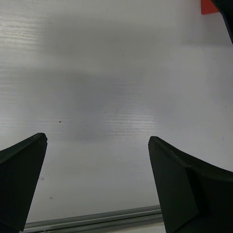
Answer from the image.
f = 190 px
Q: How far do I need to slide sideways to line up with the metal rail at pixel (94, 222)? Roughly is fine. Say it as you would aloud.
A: ten millimetres to the left
